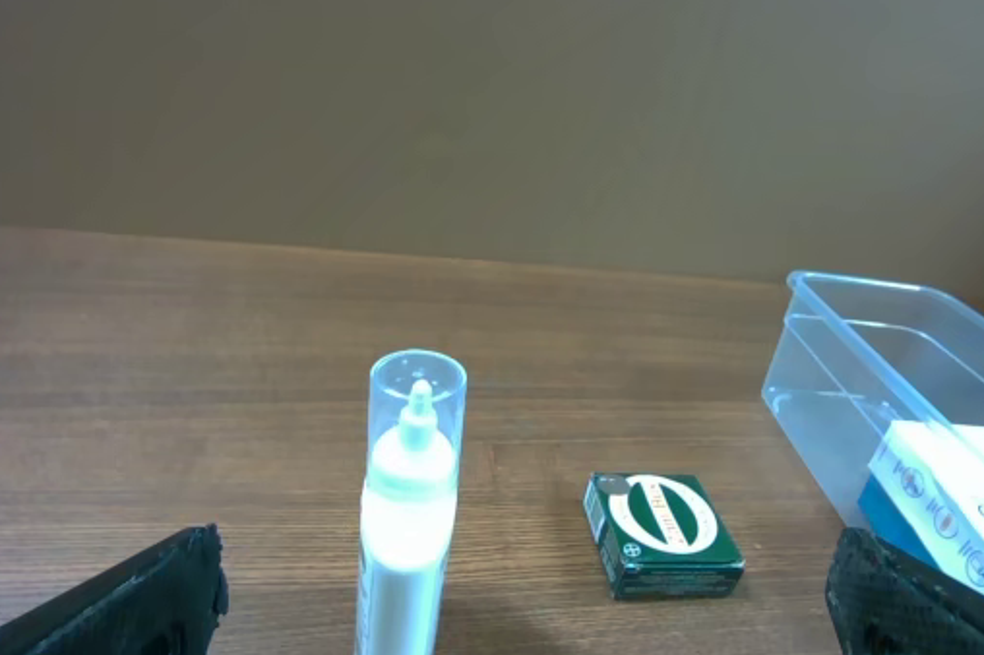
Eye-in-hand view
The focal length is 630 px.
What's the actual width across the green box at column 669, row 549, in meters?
0.068 m
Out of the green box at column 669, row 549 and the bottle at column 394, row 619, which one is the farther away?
the green box
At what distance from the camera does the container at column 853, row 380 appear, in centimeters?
37.5 cm
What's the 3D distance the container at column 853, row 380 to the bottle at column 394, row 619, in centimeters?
30.3 cm
